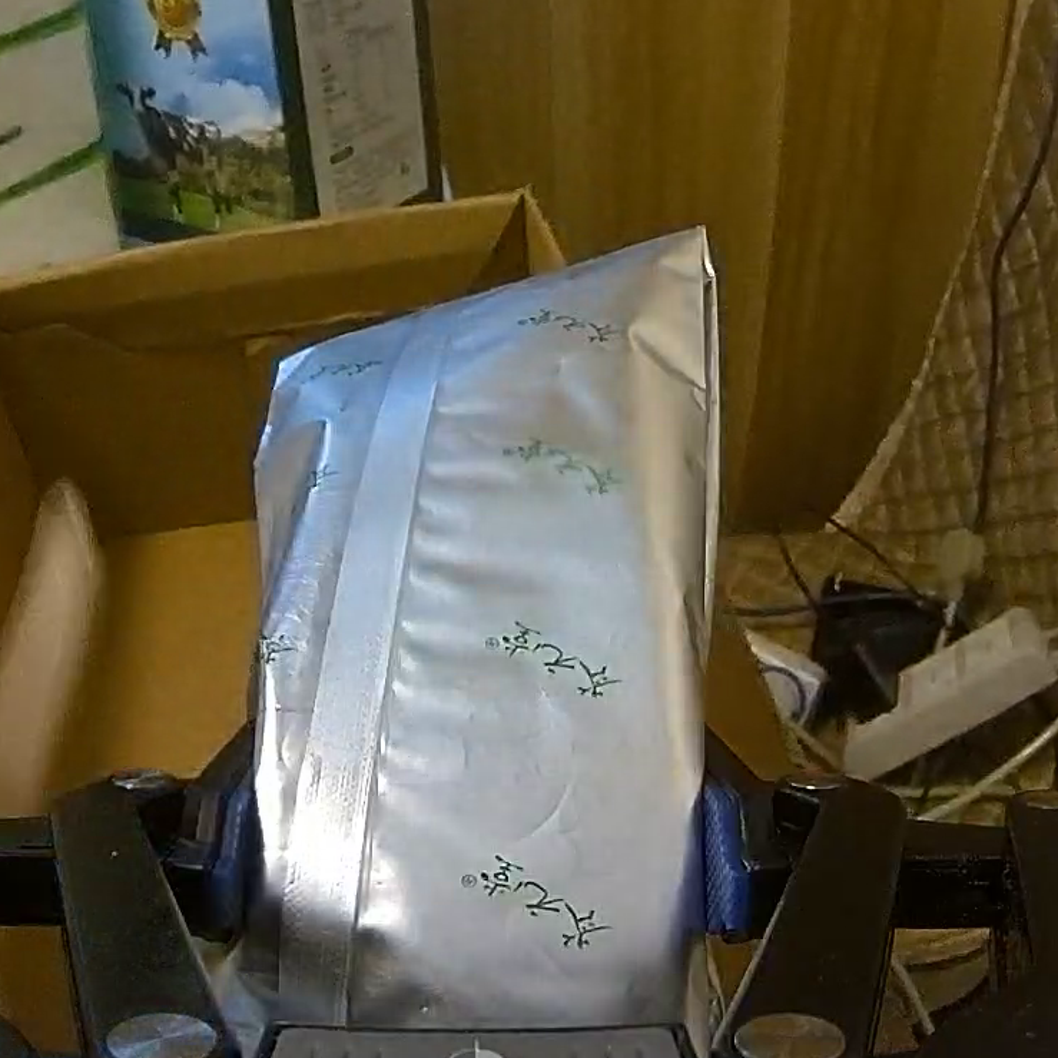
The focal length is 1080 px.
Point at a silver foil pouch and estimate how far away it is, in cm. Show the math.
Pixel: (491, 630)
Endpoints: (261, 616), (708, 641)
Size in pixels = sqrt((708 - 261)**2 + (641 - 616)**2) = 448 px
Real size ~ 5.3 cm
Depth = focal length * real size / size in pixels = 1080 * 5.3 / 448 = 12.8 cm
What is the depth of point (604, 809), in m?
0.109
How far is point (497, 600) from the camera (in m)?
0.124
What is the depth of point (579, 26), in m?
0.691
